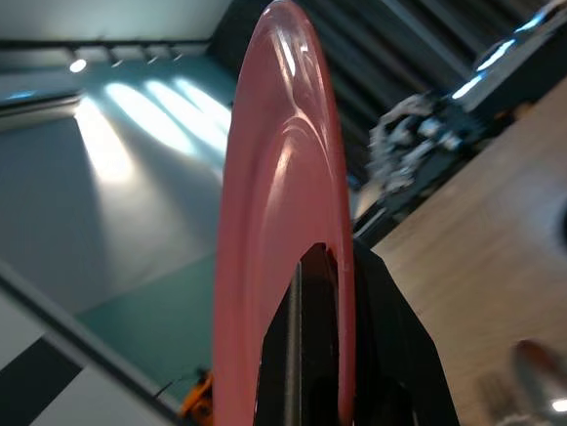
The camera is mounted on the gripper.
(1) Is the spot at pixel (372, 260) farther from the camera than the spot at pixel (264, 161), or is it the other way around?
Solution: I'd go with the spot at pixel (264, 161).
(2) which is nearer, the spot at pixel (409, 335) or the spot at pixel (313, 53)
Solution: It looks like the spot at pixel (409, 335) is nearer.
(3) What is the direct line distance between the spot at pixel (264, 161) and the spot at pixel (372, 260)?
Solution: ~11.6 centimeters
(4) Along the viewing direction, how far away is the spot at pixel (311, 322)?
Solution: 7.3 centimeters, roughly.
